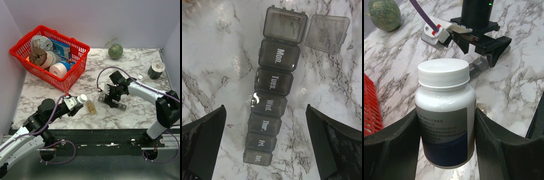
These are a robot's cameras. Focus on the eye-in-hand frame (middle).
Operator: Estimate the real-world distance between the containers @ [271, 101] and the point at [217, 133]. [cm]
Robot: 6.7 cm.
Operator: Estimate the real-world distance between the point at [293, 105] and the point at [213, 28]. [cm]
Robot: 13.2 cm.
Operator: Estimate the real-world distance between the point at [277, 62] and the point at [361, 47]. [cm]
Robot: 9.8 cm.
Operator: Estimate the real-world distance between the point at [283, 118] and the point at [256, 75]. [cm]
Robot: 7.8 cm.
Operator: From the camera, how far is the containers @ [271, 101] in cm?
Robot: 16.6 cm.
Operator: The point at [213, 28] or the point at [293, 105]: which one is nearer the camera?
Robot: The point at [213, 28].
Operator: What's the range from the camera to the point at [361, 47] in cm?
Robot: 16.4 cm.
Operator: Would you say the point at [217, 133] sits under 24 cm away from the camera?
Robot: Yes.
